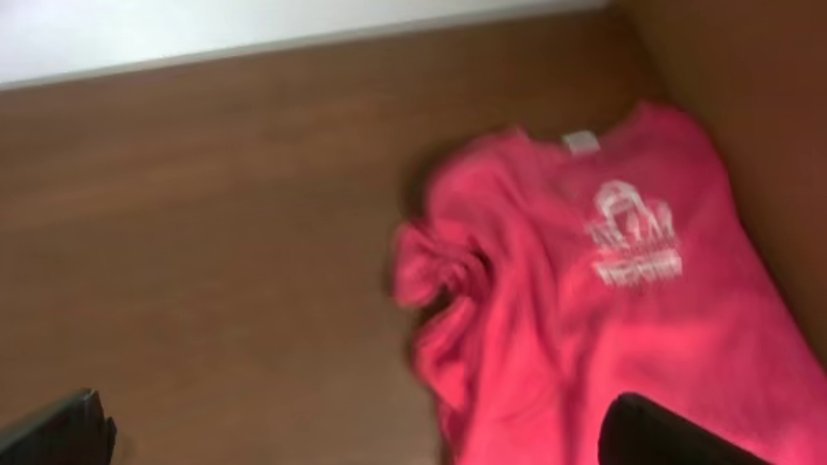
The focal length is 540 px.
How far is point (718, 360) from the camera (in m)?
0.482
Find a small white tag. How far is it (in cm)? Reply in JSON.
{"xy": [580, 140], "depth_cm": 56.6}
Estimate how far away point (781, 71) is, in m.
0.489
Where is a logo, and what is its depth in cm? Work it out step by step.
Pixel: (631, 231)
Edges: (622, 182), (640, 281)
Span in the image = sqrt((640 - 622)**2 + (281 - 182)**2) = 101 px
True span ~ 10.1 cm
Depth = focal length * true span / span in the image = 540 * 10.1 / 101 = 54.0 cm
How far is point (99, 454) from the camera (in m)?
0.094
